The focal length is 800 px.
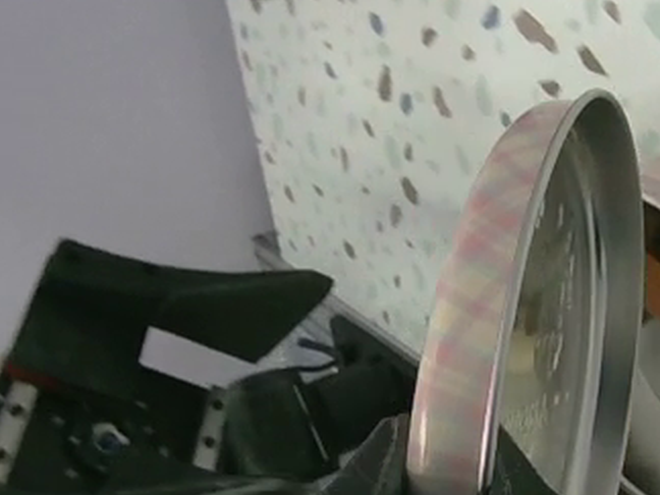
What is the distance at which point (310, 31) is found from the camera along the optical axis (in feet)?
1.947

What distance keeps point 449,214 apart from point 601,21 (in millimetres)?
182

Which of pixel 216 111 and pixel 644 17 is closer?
pixel 644 17

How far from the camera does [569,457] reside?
0.206 m

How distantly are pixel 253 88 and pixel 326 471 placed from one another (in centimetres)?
35.1

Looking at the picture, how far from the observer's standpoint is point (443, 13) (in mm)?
432

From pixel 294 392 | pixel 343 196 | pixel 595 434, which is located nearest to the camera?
pixel 595 434

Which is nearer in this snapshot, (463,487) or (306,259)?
(463,487)

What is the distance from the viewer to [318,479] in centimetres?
56.8

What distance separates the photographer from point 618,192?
0.193m

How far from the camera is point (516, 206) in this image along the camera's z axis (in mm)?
120

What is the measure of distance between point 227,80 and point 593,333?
64.8 cm

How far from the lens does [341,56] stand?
56.1 centimetres

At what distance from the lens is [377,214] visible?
1.908 feet

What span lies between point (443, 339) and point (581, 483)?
12.0 cm

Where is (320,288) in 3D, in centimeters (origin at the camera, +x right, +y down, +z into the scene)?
(-0.3, 1.7, 33.8)

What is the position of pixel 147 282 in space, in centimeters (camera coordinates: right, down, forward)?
(-7.7, 1.6, 35.7)

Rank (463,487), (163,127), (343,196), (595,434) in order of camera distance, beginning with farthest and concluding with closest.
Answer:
(163,127)
(343,196)
(595,434)
(463,487)

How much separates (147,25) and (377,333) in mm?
352

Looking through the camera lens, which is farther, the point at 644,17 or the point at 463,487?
the point at 644,17

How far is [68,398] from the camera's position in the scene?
0.350 meters

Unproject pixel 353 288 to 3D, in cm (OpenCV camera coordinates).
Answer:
(2.0, 3.4, 66.9)

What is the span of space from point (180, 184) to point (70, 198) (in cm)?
10.0
